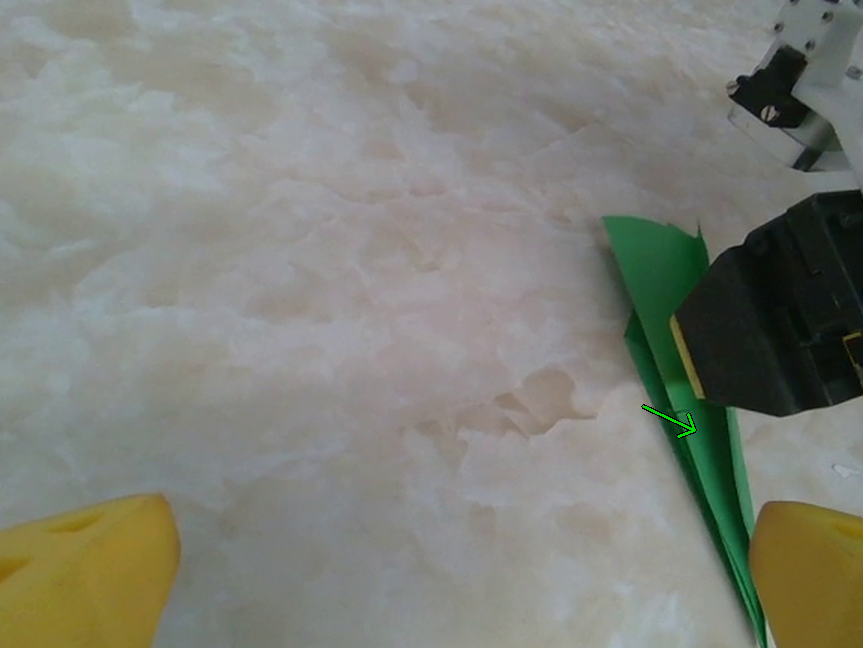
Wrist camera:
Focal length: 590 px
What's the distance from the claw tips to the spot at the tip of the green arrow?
Close to 195 mm.
